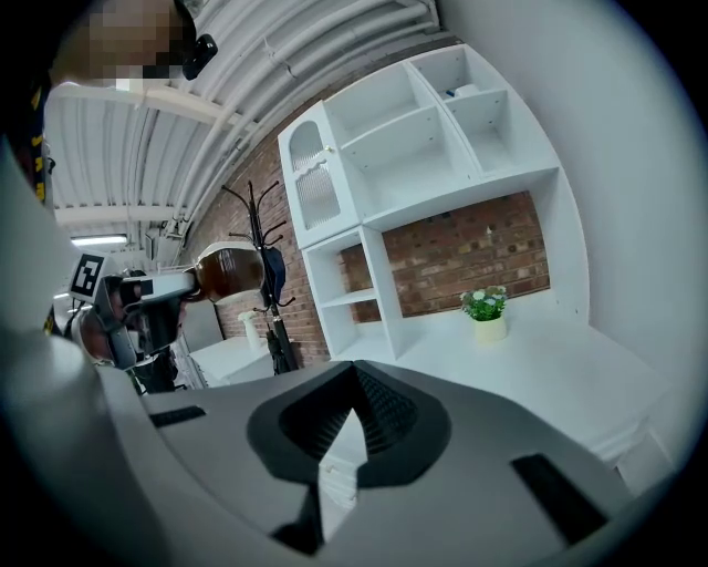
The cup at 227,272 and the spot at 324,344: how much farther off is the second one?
Approx. 94.1 cm.
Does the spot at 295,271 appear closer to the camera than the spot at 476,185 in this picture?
No.
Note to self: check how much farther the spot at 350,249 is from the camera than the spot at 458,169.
Approx. 43.8 cm.
